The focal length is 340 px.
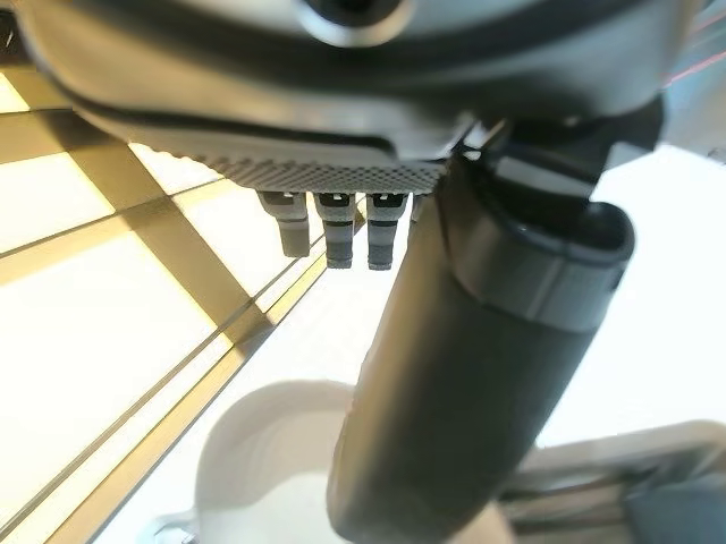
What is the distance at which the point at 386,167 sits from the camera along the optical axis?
0.07 m

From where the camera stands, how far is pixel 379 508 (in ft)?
0.22

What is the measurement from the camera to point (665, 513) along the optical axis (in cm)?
12.8

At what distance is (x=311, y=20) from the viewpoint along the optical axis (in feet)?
0.14

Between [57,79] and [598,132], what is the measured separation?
2.94 inches

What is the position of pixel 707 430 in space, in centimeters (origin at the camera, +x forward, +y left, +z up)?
(13.7, -13.1, -5.7)

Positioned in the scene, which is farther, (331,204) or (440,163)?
(331,204)

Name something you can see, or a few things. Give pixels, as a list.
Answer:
- plate (261,453)

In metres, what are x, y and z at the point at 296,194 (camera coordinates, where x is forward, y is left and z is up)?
(0.114, 0.027, 0.030)

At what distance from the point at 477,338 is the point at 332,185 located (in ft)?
0.17

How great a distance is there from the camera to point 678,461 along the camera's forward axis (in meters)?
0.14

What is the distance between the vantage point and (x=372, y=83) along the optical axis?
0.04m

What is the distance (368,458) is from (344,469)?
0.01 meters

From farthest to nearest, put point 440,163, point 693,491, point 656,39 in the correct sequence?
point 693,491, point 440,163, point 656,39

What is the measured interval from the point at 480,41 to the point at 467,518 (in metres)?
0.07

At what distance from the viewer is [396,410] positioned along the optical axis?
2.31 inches

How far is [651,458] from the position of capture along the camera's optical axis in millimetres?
142

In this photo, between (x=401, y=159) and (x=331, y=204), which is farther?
(x=331, y=204)
